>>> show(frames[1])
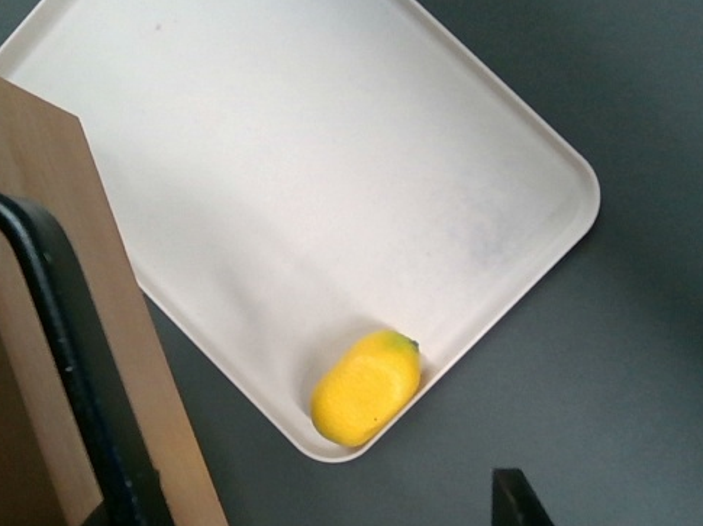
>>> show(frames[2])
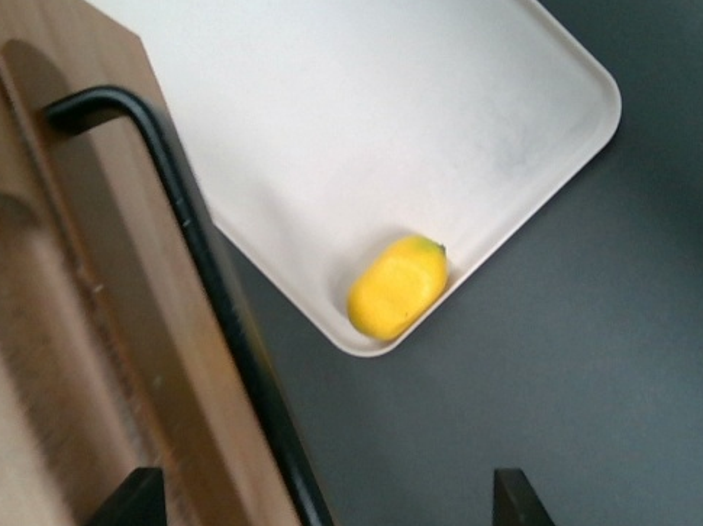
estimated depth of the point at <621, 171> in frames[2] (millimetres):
391
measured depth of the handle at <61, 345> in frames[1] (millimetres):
113
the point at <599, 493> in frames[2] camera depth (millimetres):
417
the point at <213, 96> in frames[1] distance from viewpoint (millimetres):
396
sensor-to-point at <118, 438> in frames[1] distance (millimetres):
114
